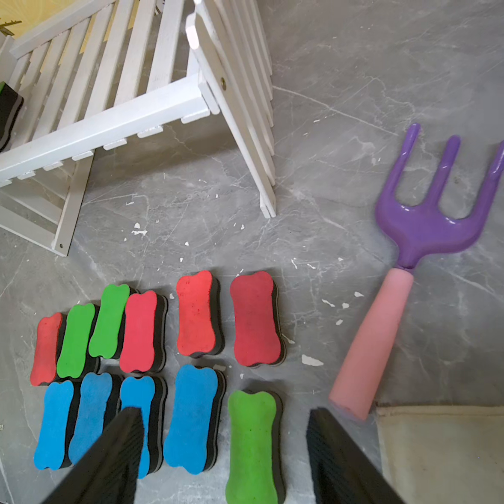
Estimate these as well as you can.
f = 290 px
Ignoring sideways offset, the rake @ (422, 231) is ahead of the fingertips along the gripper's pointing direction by 0.144 metres.
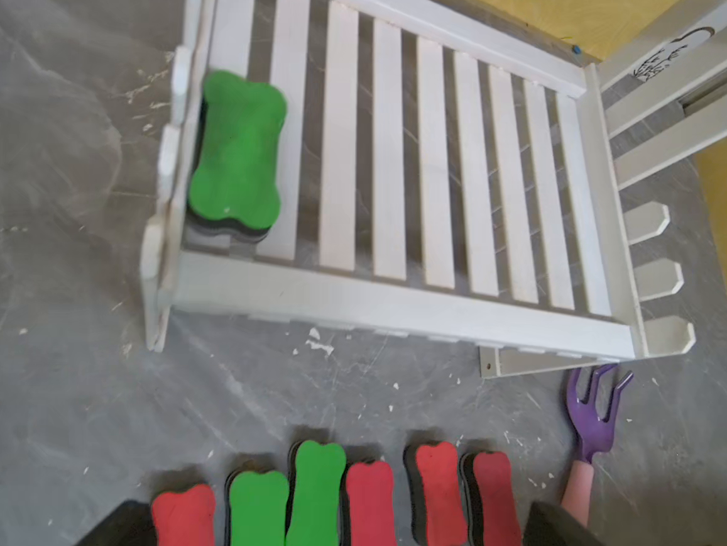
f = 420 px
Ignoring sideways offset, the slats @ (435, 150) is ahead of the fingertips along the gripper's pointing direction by 0.204 metres.
